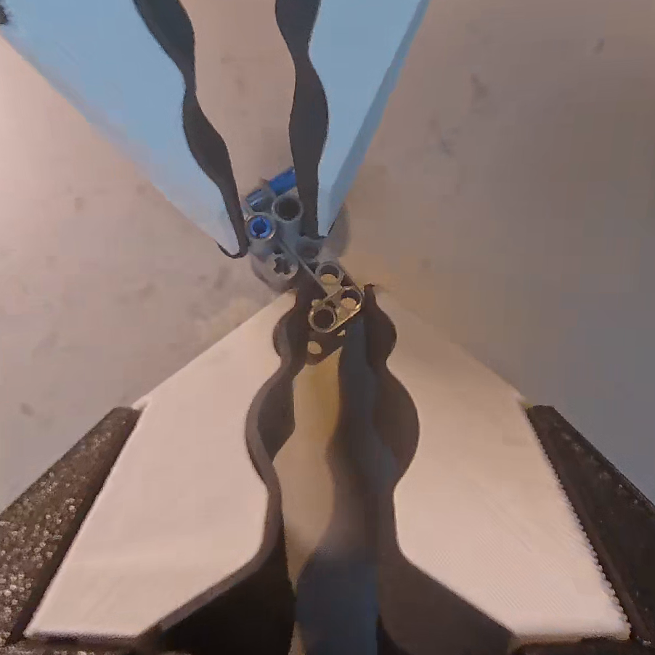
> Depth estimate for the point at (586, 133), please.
About 17.6 cm from the camera.
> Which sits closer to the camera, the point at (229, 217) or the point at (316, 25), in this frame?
That would be the point at (316, 25).
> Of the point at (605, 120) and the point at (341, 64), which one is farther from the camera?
Farther: the point at (605, 120)
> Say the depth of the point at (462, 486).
Looks like 8.0 cm.
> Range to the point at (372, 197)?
Close to 16.6 cm.
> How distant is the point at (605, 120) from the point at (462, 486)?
Roughly 14.4 cm.
